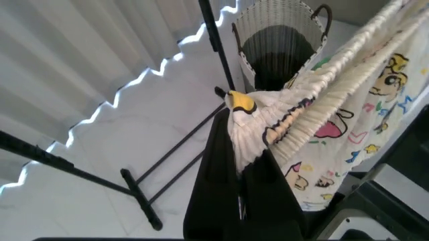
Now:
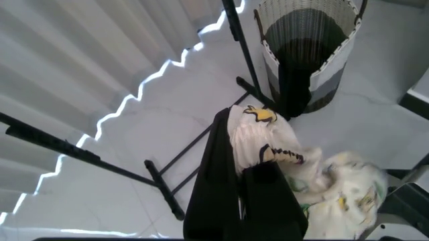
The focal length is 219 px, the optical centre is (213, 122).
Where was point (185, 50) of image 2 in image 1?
[164, 60]
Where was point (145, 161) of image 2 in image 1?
[122, 170]
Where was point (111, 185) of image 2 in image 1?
[83, 196]
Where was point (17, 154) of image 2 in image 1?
out of view
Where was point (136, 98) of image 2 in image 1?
[112, 104]
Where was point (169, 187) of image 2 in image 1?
[146, 196]
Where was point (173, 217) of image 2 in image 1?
[150, 227]
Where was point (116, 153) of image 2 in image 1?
[90, 162]
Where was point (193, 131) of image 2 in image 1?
[171, 139]
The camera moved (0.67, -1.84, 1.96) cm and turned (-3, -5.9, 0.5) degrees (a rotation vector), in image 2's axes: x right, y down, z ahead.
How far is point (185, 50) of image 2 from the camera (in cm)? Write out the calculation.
Same point in image 1: (164, 60)
Lens distortion: small
With the camera's turn undone = (164, 60) rotated by (3, 5.9, -0.5) degrees = (186, 49)
Parallax in x = 186 - 185 = 1 px, too small to triangulate
Depth by eye ≈ 154.7 cm
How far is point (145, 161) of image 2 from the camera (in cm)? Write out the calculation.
Same point in image 1: (122, 170)
Lens distortion: small
With the camera's turn undone = (122, 170) rotated by (3, 5.9, -0.5) degrees = (149, 157)
Parallax in x = 149 - 145 = 4 px, too small to triangulate
Depth by eye ≈ 122.1 cm
